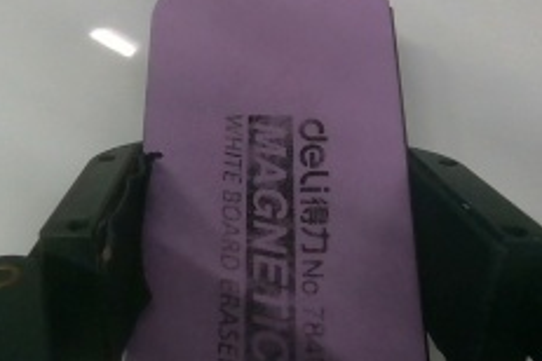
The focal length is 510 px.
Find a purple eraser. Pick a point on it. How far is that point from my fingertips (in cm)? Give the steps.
Where the fingertips would meet: at (260, 188), depth ≈ 11.2 cm
Purple eraser: at (278, 352), depth ≈ 7.7 cm
Forward = object depth - fingertip depth = 7.7 - 11.2 = -3.5 cm
Right of the fingertips ≈ 0.0 cm
Down from the fingertips ≈ 2.3 cm
Distance = √(forward² + right² + down²) = √((-3.5)² + 0.0² + 2.3²) = 4.2 cm
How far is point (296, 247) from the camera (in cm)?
8.0
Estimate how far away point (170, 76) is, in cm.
9.0
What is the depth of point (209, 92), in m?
0.088
